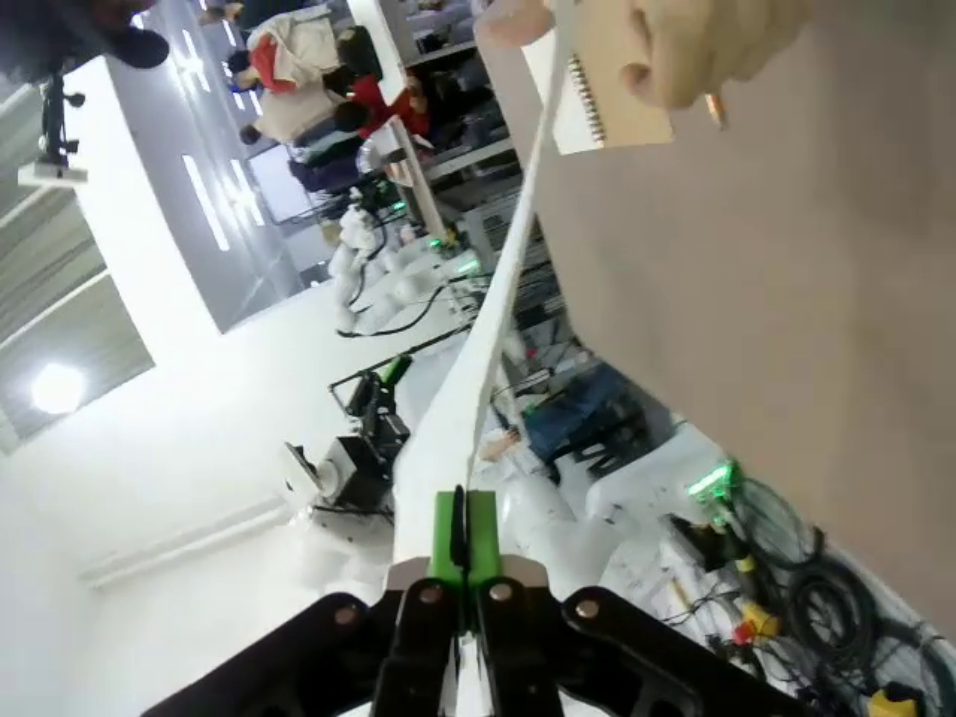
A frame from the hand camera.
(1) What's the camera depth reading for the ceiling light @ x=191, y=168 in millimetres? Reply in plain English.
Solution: 4356 mm.
